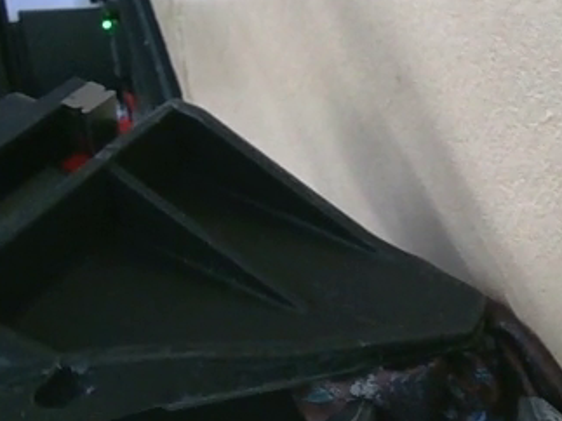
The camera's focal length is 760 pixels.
Give me the range from the camera to the spot at pixel column 197, row 227.
(A) 152 mm (B) 452 mm (C) 262 mm (D) 88 mm
Answer: A
Give me the range from the camera to the spot at pixel column 140, row 273.
(A) 275 mm (B) 154 mm
Answer: B
Give me the range from the camera to the spot at pixel column 73, row 402.
(A) 131 mm (B) 61 mm
Answer: A
